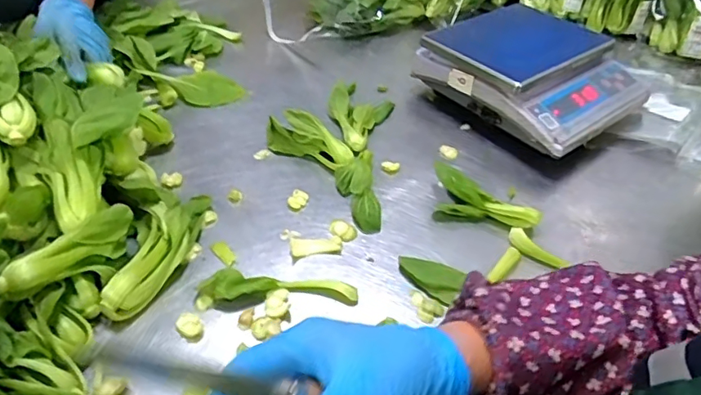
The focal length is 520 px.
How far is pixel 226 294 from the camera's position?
0.567 m

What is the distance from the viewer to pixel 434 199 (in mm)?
738

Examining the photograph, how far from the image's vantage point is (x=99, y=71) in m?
0.702

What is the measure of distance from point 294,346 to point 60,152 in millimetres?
450

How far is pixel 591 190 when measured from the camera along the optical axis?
758 millimetres

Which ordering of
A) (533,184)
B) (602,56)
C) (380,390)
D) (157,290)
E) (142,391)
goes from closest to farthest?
(380,390)
(142,391)
(157,290)
(533,184)
(602,56)

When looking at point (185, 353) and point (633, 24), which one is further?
point (633, 24)

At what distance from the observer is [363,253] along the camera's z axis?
2.148 feet

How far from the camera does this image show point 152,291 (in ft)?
1.908

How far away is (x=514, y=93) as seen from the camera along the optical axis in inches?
30.65

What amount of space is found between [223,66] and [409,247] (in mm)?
508

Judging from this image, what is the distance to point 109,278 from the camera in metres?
0.563

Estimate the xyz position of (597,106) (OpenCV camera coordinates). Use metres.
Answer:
(0.394, -0.144, 0.812)

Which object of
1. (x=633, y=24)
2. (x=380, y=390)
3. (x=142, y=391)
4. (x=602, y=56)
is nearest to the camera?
(x=380, y=390)

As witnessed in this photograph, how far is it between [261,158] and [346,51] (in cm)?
34.2

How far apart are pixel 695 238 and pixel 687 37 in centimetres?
53.9

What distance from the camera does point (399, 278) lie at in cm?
62.2

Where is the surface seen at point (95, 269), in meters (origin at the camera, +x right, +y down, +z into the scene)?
(-0.272, 0.077, 0.557)

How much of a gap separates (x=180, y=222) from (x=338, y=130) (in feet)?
1.048

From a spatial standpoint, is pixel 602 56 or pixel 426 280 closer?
pixel 426 280

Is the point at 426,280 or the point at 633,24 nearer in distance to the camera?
the point at 426,280

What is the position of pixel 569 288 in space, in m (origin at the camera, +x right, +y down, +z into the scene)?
(0.149, 0.061, 0.347)

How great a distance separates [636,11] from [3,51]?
3.767 ft
